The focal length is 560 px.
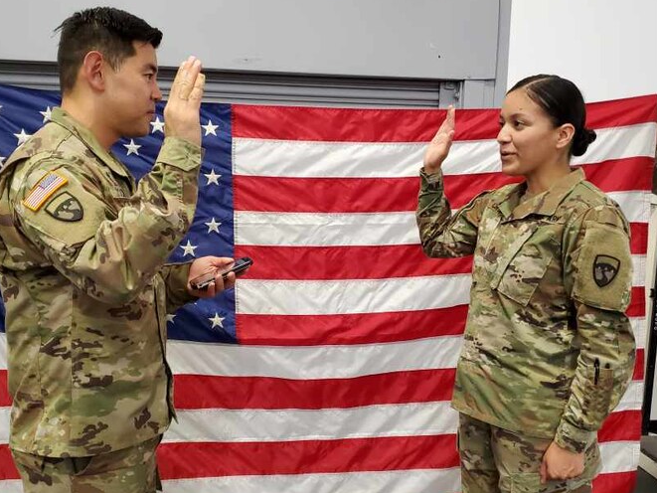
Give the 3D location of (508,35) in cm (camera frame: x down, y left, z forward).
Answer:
(-99, -84, 272)

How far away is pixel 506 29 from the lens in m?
2.70

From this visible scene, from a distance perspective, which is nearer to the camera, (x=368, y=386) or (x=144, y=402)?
(x=144, y=402)

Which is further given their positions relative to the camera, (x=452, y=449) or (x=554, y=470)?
(x=452, y=449)

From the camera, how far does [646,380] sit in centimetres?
301

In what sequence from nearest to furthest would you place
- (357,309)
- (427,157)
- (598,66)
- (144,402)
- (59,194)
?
(59,194), (144,402), (427,157), (357,309), (598,66)

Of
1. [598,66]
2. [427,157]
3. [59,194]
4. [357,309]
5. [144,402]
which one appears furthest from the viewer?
[598,66]

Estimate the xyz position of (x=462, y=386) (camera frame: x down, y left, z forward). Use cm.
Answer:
(42, -40, 169)

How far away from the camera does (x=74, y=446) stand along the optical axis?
1211mm

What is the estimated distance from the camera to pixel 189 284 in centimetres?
156

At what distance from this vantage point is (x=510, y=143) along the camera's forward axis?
5.09ft

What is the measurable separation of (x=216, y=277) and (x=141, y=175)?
79cm

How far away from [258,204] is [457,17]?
1.32 meters

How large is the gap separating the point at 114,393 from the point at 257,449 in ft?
3.35

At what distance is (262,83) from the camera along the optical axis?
2.65 meters

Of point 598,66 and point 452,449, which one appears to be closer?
point 452,449

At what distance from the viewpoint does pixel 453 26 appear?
263 centimetres

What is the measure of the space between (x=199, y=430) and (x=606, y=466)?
1653 millimetres

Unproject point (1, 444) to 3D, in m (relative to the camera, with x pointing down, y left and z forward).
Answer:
(0.73, 1.21, 2.02)

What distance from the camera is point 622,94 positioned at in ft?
9.60

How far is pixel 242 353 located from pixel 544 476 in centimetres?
113

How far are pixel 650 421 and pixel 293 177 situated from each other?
99.2 inches

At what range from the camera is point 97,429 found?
1.24m
